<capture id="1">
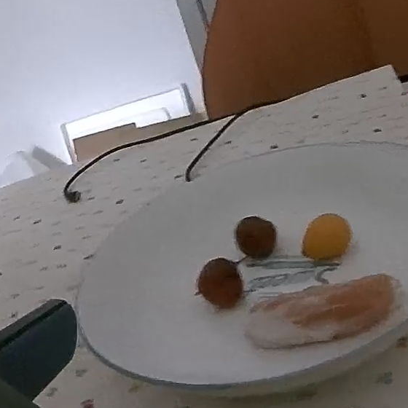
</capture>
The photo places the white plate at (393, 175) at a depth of 12 inches.
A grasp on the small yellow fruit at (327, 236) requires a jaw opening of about 1 inch.
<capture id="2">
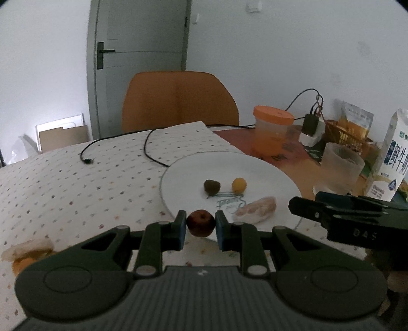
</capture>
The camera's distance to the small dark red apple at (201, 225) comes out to 5 inches.
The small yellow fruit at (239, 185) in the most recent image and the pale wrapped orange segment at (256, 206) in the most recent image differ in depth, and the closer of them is the pale wrapped orange segment.
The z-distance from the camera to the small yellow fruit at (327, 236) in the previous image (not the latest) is 11 inches.
